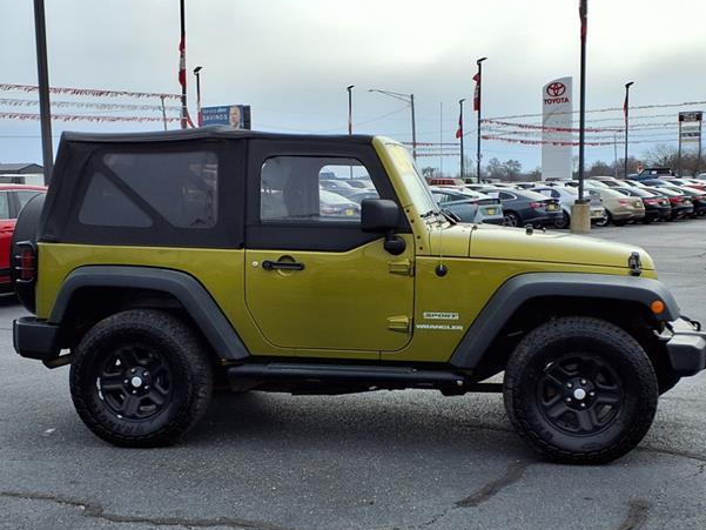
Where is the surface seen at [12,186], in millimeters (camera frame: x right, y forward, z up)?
(-4747, 10692, 1097)

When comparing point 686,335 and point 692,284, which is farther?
point 692,284

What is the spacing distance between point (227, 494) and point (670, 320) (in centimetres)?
263

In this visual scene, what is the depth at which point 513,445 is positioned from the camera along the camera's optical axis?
15.5 feet

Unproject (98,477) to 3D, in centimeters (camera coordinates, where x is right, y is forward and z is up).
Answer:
(-145, 435, -121)

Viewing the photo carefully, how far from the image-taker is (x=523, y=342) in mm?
4432

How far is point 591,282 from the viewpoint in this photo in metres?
4.29

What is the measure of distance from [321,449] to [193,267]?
137cm

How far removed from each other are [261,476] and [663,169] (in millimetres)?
68981

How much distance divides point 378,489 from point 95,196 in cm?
252

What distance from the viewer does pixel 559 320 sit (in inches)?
174

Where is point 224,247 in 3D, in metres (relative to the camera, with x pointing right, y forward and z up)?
(-0.77, 4.61, 0.11)

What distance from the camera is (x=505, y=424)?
5.13 meters

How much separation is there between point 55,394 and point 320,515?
3.17 m

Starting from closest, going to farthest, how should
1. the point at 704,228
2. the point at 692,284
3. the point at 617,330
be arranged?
the point at 617,330, the point at 692,284, the point at 704,228

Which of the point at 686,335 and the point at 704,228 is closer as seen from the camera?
the point at 686,335

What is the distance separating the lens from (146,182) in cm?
481

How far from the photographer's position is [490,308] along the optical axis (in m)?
4.36

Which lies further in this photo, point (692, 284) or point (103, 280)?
point (692, 284)

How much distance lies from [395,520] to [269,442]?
1.38 metres

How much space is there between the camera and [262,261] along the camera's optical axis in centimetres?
455

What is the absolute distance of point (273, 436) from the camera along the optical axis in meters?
5.00

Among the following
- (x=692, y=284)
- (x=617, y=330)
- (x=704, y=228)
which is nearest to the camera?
(x=617, y=330)
